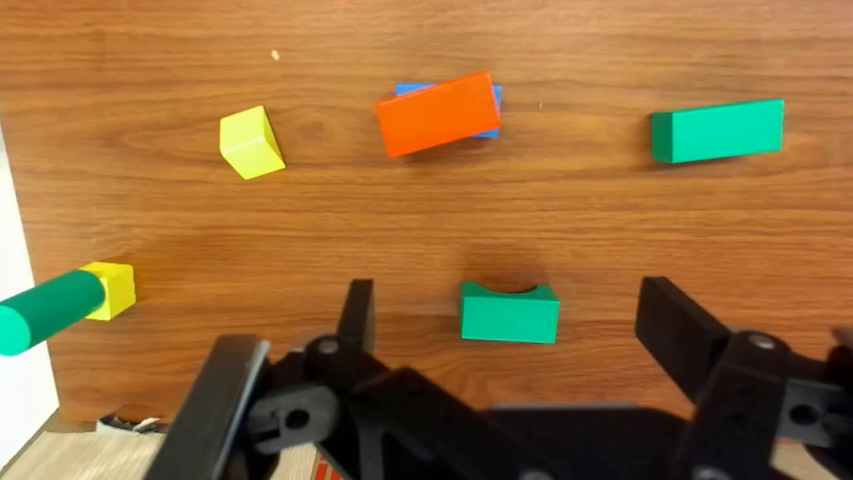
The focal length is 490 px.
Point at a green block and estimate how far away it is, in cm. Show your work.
Location: (727, 131)
Endpoints: (716, 106), (721, 157)
Span in the image = √((721 - 716)² + (157 - 106)²) = 51 px
Real span ≈ 2.9 cm
Distance = focal length · real span / span in the image = 490 · 2.9 / 51 = 27.9 cm
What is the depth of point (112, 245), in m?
0.344
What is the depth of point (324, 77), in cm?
30.9
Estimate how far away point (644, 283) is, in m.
0.158
